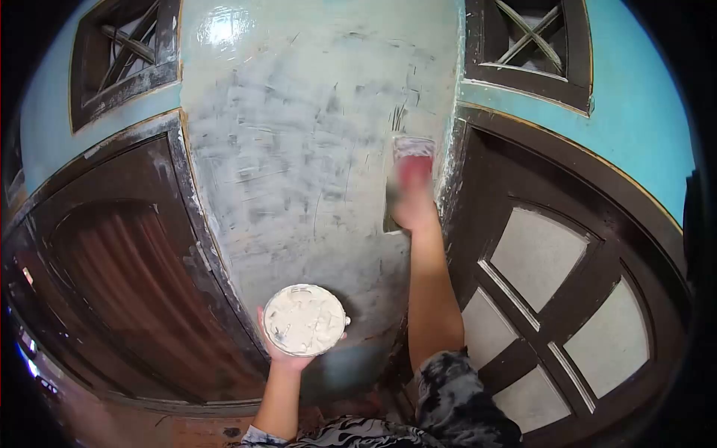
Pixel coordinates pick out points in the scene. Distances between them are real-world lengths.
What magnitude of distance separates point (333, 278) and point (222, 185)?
1.289 ft

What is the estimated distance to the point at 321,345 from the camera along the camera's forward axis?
36.2 centimetres

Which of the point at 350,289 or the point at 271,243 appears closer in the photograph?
the point at 271,243

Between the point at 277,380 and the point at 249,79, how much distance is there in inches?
21.51

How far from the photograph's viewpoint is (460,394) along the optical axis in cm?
22.8

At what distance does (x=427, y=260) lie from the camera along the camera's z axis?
15.73 inches

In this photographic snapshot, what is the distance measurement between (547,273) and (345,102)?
1.889ft

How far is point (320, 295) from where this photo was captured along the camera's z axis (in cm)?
44.5

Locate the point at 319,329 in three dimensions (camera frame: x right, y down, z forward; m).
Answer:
(-0.056, 0.187, 0.390)

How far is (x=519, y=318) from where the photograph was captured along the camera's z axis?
45.7 cm

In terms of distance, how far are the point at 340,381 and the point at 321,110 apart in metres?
1.503

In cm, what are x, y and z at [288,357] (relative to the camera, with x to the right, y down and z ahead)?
(-11.1, 23.7, 36.0)

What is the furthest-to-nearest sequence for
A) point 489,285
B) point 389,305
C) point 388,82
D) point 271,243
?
point 389,305
point 489,285
point 271,243
point 388,82

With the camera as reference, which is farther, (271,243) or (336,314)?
(271,243)

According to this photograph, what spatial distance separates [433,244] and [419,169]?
0.182 metres

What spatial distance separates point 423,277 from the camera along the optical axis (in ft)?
1.288

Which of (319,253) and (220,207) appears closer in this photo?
(220,207)

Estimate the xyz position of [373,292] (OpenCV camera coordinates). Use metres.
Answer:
(0.080, 0.216, 0.746)

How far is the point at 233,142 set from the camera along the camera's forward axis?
357 mm

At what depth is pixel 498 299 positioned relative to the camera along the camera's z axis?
0.540 metres

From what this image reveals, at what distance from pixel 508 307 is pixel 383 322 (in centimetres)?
52.4

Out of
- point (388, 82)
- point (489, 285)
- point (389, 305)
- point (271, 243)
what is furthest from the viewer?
point (389, 305)

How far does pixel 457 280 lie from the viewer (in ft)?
2.297
